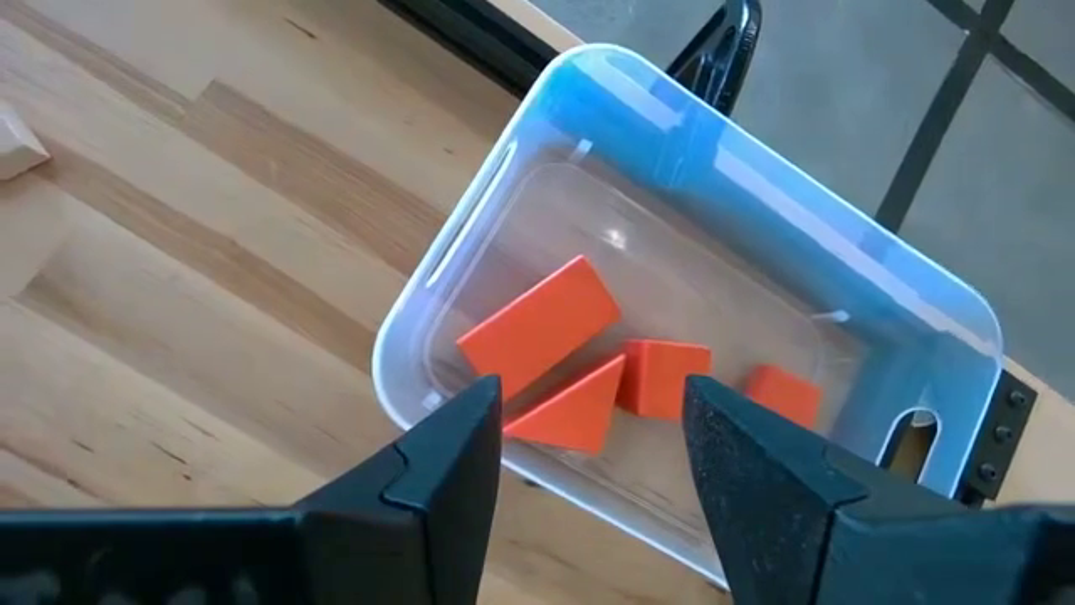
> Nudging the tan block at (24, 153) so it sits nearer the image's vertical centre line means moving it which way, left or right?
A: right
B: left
A
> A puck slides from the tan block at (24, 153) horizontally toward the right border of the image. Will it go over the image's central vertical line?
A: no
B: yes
B
